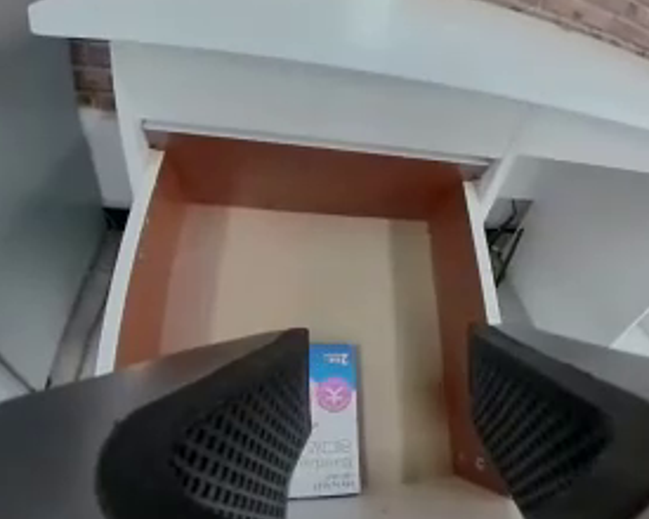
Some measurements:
Point x=67, y=206 is more remote from the camera than the box at x=331, y=414 by 44.7 cm.
Depth comparison of point x=282, y=178 and point x=86, y=265: the farther is point x=86, y=265.
The vector from point x=610, y=258 to point x=67, y=206 has a length of 125.0 cm.
From the viewpoint of this photo, point x=331, y=138 is 25.4 cm away.
Along the camera's viewing axis, point x=303, y=133 is 25.1 cm out.
The depth at point x=421, y=60 is 16.2 cm.
